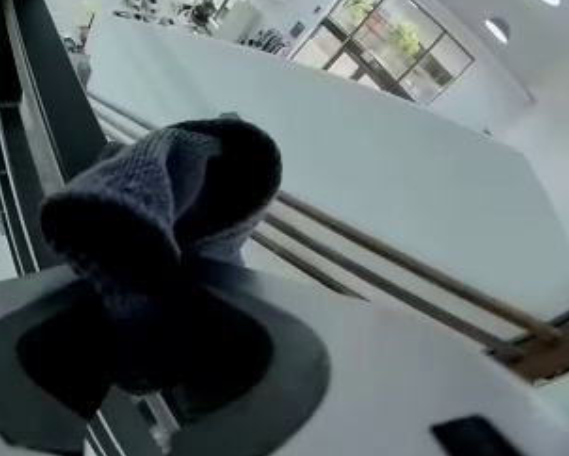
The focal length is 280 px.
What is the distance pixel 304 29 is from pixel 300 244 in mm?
6577

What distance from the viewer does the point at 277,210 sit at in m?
1.851

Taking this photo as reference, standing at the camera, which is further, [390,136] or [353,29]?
[353,29]

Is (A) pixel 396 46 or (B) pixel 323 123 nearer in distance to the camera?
(B) pixel 323 123

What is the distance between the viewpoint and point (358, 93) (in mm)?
1429

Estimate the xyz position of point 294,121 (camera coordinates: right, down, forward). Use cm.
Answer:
(8.5, -59.9, 164.4)

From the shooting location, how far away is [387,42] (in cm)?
603.6

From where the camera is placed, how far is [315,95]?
5.027 feet

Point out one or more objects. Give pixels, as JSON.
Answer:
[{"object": "dark grey knitted cloth", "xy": [172, 185]}]

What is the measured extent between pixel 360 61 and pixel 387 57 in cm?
63.1

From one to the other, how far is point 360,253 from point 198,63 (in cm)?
164.8

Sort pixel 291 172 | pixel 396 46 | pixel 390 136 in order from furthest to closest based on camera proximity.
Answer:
1. pixel 396 46
2. pixel 291 172
3. pixel 390 136

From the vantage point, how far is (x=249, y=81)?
5.494 ft

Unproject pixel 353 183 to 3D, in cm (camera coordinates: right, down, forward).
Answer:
(36.8, -22.0, 161.2)

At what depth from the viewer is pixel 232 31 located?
639.1 centimetres

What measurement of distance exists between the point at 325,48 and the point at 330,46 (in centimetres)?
15.2

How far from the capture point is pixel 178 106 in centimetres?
202.5

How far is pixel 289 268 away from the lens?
6.278 ft
